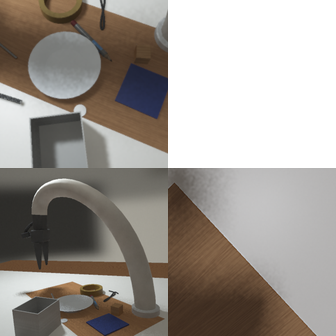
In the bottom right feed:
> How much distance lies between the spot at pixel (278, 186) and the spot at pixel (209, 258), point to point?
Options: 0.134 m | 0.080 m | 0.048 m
0.080 m
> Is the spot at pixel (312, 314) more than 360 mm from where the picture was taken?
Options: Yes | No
No
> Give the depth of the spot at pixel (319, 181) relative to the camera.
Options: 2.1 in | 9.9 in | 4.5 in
9.9 in
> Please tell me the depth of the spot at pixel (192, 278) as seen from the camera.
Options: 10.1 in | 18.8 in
10.1 in
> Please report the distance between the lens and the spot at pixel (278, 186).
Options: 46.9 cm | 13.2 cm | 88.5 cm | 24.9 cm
24.9 cm
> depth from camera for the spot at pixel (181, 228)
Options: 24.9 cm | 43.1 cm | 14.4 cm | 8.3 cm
24.9 cm
